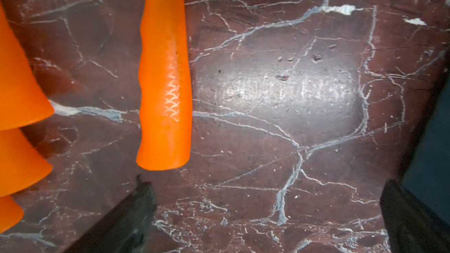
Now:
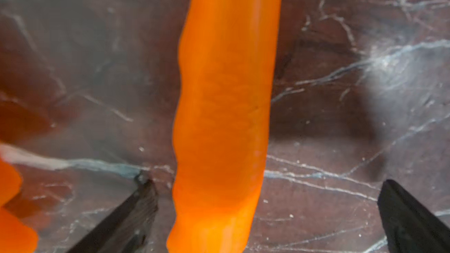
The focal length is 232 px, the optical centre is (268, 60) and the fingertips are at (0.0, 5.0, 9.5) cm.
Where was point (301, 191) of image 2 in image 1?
[223, 128]
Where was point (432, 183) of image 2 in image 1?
[307, 118]
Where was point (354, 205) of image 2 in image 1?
[262, 139]
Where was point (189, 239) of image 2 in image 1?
[149, 145]
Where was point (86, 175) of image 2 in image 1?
[87, 120]
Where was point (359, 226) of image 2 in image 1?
[271, 160]
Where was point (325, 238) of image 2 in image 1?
[250, 173]
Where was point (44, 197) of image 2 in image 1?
[58, 139]
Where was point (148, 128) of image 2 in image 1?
[127, 82]
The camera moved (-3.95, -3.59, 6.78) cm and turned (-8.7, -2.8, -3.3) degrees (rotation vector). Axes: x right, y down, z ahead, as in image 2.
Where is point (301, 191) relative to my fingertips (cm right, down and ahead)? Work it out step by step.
Match in image 1: (223, 128)
Lens distortion: small
Corrected for the turn = (223, 128) rotated by (8.7, 2.8, 3.3) degrees = (233, 88)
Parallax in y = 88 − 191 = -103 px
Pixels from centre = 88 − 60 = 28 px
Depth = (focal length × move down − pixels from centre × move ahead) ÷ parallax = (232 × (-3.59) − 28 × 6.78) ÷ (-103) = (-832.88 − 189.84) ÷ (-103) = -1022.72 ÷ (-103) = 9.9 cm
Right of the camera ≈ 1.4 cm
Down from the camera ≈ 5.2 cm
Offset = (right, down, depth) − fingertips = (1.4, 5.2, 9.9) − (0.0, 5.0, 9.5) = (1.4, 0.2, 0.4) cm
If I closed now, would that point be between the fingertips? yes
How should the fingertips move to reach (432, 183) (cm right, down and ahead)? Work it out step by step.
Match in image 1: (307, 118)
Lens distortion: small
Corrected for the turn = (307, 118) rotated by (8.7, 2.8, 3.3) degrees = (315, 84)
Parallax in x = 315 − 432 = -117 px
Pixels from centre = 315 − 268 = 47 px
Depth = (focal length × move right − pixels from centre × move ahead) ÷ parallax = (232 × (-3.95) − 47 × 6.78) ÷ (-117) = (-916.4 − 318.66) ÷ (-117) = -1235.06 ÷ (-117) = 10.6 cm
Right of the camera ≈ 7.5 cm
Down from the camera ≈ 5.3 cm
Offset = (right, down, depth) − fingertips = (7.5, 5.3, 10.6) − (0.0, 5.0, 9.5) = (7.5, 0.3, 1.1) cm
If I closed now, would that point be between the fingertips? no
